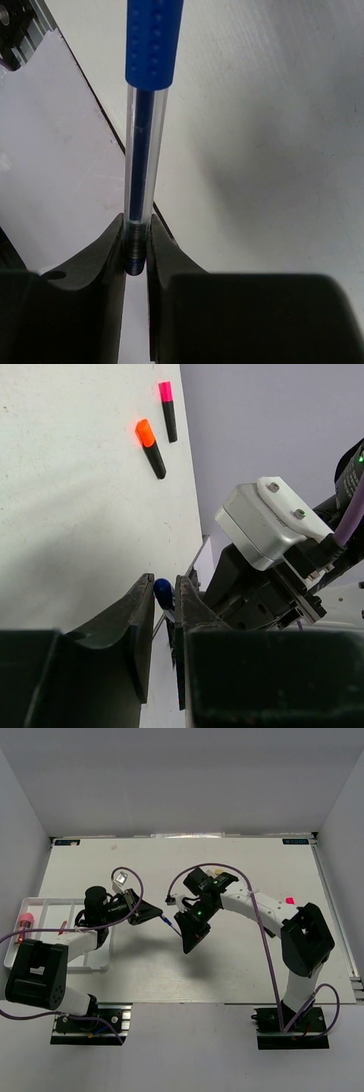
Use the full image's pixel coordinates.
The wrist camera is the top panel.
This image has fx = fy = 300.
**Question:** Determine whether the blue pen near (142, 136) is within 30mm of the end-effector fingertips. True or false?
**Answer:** False.

